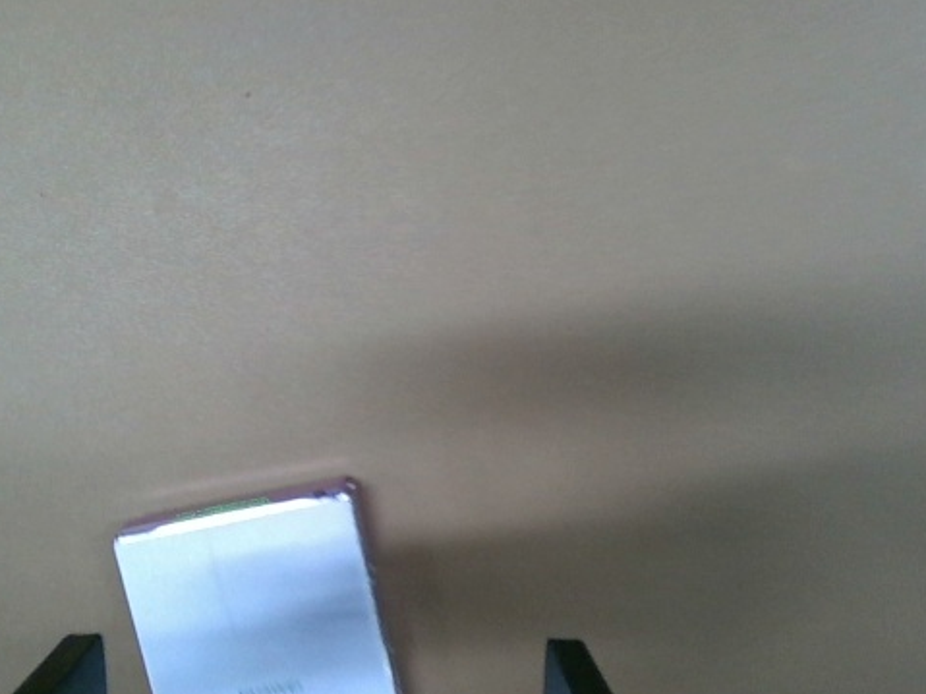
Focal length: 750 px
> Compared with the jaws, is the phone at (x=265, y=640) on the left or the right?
Left
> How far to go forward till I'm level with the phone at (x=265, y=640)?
6.1 cm
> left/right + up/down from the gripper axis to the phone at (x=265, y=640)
Left 2.4 cm, then down 2.5 cm
